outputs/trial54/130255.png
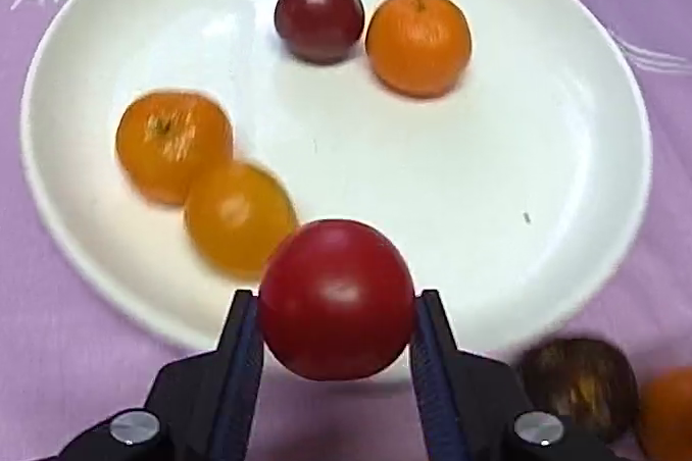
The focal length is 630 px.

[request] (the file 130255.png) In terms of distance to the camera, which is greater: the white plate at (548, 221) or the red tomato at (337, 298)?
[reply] The white plate.
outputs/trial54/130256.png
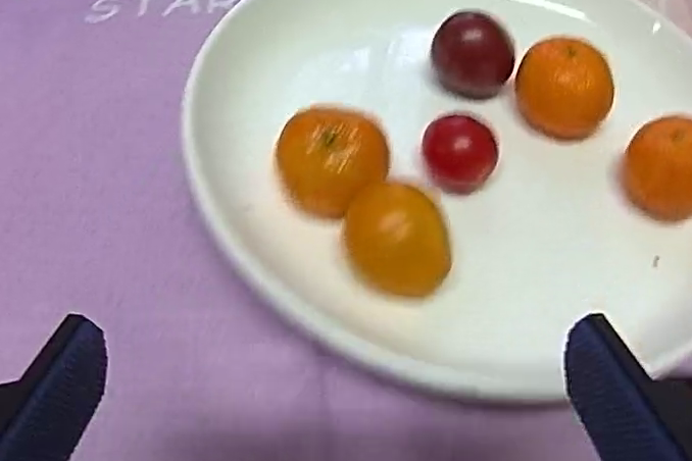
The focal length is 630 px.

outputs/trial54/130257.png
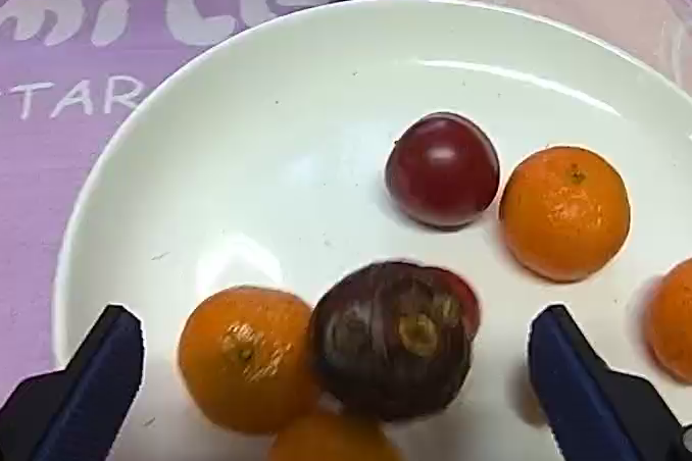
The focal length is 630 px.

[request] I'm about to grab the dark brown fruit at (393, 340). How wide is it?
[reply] Close to 4.2 centimeters.
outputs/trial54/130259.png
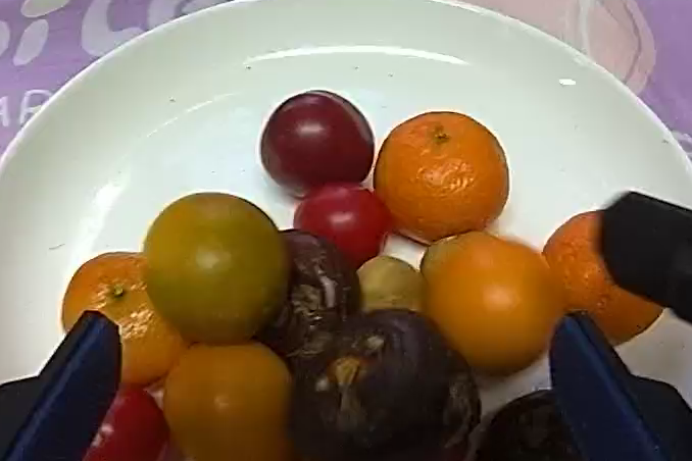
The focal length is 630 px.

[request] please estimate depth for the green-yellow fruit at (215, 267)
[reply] 14.2 centimeters from the camera.
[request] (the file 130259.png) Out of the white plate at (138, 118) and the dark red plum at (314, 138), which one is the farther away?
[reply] It would be the white plate.
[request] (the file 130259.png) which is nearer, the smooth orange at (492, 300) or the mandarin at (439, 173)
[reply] Should be the smooth orange.
